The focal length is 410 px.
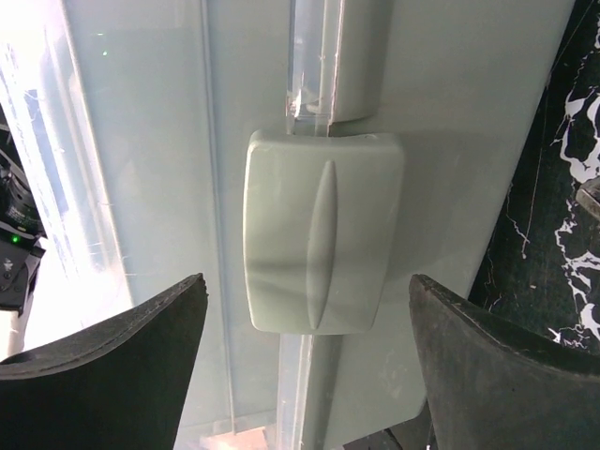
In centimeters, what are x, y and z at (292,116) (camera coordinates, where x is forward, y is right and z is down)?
(14.6, -0.3, -3.9)

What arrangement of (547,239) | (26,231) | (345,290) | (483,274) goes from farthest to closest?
(26,231), (483,274), (547,239), (345,290)

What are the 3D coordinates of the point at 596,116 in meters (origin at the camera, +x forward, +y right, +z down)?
(0.179, 0.135, -0.049)

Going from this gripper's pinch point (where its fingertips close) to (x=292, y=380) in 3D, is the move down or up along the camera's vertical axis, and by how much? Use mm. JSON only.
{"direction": "down", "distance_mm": 70}

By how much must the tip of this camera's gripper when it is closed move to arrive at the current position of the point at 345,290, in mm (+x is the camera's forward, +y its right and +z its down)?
(16, 22, 7)

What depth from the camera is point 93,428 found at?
0.238ft

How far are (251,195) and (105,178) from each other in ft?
0.195

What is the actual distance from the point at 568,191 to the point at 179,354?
7.63 inches

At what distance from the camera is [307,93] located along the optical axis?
14.0 centimetres

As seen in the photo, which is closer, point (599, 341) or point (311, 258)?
point (311, 258)

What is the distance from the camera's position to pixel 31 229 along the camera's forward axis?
39.8cm

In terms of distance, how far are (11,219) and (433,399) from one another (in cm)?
42.2

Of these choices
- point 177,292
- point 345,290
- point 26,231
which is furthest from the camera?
point 26,231

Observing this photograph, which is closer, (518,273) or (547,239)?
(547,239)

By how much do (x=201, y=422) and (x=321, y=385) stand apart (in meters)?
0.090

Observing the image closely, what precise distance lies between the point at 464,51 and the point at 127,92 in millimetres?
119

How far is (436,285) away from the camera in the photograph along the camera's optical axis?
125mm

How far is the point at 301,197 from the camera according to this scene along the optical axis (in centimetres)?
13.9

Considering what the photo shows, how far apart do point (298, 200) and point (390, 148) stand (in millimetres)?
35

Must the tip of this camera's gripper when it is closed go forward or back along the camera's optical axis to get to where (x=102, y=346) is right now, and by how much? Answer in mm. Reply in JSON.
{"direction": "back", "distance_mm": 68}

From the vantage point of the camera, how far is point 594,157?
182mm

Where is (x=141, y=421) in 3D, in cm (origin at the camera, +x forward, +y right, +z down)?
(9.1, -3.6, 4.4)

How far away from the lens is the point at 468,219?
0.628 ft

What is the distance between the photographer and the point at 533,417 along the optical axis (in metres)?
0.064

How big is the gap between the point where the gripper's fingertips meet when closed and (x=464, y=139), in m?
0.091

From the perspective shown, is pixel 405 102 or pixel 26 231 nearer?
pixel 405 102

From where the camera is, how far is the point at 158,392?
10.2 cm
